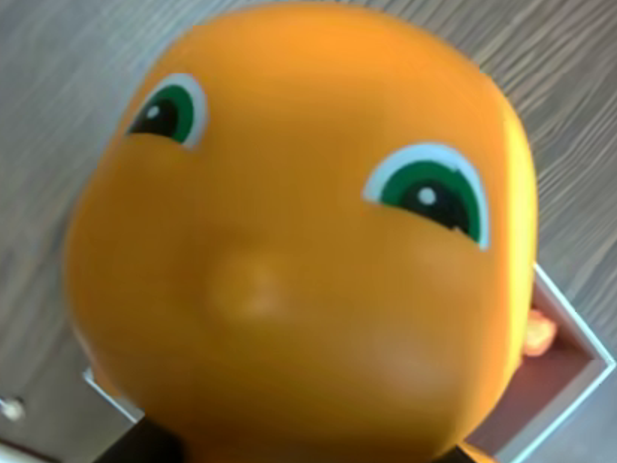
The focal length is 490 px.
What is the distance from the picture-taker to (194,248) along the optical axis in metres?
0.061

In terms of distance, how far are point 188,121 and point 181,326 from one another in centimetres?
2.8

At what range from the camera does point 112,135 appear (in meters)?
0.288

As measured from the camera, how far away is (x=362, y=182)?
0.063 meters

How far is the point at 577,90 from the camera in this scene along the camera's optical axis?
337mm

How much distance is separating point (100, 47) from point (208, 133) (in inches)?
10.23

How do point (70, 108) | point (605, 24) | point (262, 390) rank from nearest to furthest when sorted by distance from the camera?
point (262, 390) → point (70, 108) → point (605, 24)

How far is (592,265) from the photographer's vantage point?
35.5 centimetres

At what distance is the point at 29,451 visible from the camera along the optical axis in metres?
0.300

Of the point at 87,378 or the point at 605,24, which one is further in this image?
the point at 605,24

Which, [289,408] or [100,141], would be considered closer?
[289,408]

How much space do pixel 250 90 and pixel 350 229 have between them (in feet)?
0.077

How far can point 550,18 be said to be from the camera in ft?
1.076

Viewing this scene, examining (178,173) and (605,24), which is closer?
(178,173)

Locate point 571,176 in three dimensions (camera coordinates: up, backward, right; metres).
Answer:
(0.038, -0.344, 0.183)

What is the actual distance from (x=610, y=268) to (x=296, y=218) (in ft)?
1.218

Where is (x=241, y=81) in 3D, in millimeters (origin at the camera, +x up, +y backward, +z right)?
(21, -67, -9)

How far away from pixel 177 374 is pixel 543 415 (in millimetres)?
270

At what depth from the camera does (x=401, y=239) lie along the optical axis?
0.207 feet

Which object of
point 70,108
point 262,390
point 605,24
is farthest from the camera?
point 605,24

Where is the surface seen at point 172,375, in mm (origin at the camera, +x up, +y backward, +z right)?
(-19, -62, -18)

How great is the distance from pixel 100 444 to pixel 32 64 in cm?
23.9

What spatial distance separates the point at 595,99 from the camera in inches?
13.40
